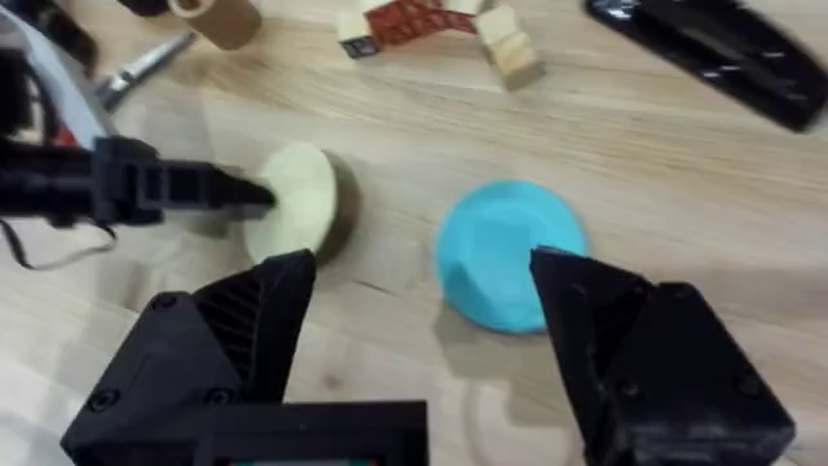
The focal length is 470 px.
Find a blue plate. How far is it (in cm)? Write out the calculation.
Pixel: (498, 253)
Edges: (467, 319), (544, 188)
Span in pixels = sqrt((544 - 467)^2 + (319 - 188)^2) = 152 px
Real span: about 11.6 cm
Distance from the camera = focal length * real span / span in pixels = 470 * 11.6 / 152 = 35.9 cm
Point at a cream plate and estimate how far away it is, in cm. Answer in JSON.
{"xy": [300, 201], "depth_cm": 41.4}
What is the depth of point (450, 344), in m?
0.37
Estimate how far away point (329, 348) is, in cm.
39.6
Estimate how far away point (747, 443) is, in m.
0.10
